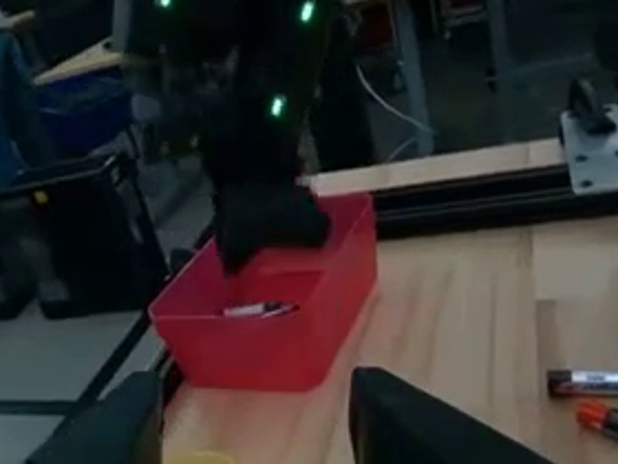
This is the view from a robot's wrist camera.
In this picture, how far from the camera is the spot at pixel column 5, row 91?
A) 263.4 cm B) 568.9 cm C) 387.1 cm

A) 263.4 cm

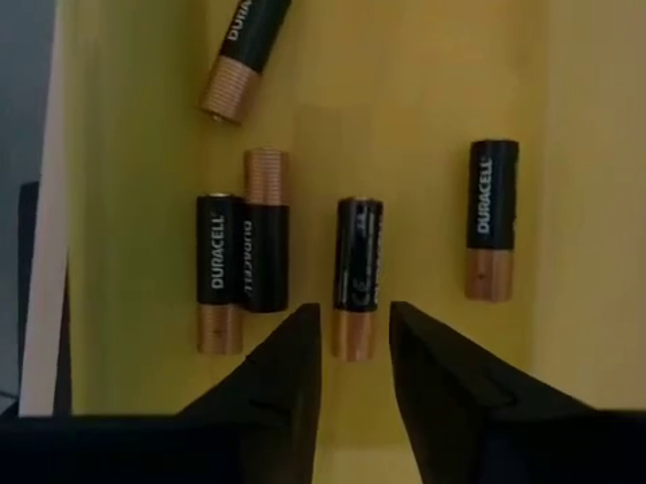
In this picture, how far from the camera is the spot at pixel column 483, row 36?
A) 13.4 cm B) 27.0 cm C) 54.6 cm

A) 13.4 cm

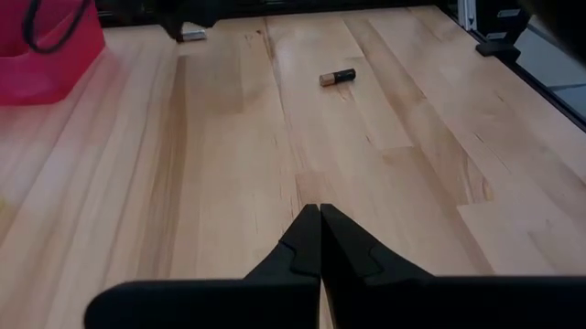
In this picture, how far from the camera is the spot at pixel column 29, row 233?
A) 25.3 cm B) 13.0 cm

A) 25.3 cm

